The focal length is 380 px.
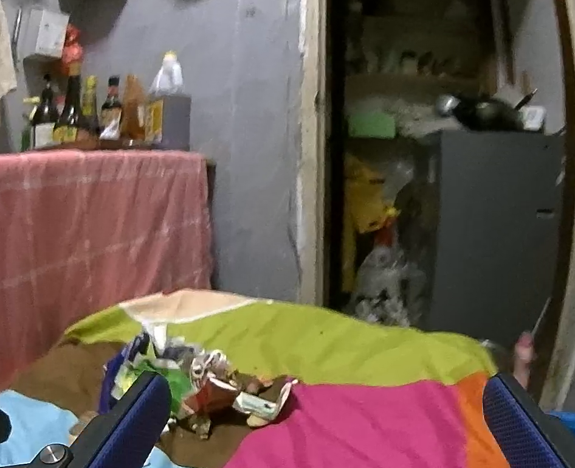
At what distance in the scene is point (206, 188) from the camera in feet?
2.726

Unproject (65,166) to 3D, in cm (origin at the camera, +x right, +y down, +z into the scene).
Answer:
(-29.3, -9.3, 42.5)

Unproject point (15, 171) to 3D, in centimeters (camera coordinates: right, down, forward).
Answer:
(-31.4, -7.8, 34.2)

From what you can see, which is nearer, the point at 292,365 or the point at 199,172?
the point at 292,365

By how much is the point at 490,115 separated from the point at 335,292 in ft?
3.269

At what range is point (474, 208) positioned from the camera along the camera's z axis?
43.24 inches

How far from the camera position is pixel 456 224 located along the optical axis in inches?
44.05

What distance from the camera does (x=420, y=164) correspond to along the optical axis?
4.845ft

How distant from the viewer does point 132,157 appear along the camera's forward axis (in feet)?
1.861

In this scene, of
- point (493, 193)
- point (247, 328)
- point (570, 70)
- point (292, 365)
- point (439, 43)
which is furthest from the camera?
point (439, 43)

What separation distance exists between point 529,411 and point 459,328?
124.3 cm

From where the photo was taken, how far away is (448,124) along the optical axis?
1.830m

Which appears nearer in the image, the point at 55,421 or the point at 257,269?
the point at 55,421

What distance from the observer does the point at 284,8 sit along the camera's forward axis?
79.7 centimetres

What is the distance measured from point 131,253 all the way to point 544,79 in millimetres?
1603

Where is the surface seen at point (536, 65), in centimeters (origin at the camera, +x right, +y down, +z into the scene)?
(106.7, -77.9, 125.9)

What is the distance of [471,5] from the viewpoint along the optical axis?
5.645 ft

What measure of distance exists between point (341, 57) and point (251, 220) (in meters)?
1.336

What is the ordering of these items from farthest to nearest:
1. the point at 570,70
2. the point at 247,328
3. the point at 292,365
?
the point at 570,70 → the point at 247,328 → the point at 292,365

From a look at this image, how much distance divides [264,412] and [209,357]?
0.069m

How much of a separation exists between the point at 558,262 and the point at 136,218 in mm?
1024

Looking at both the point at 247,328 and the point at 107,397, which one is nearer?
the point at 107,397

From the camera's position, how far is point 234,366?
1.225ft
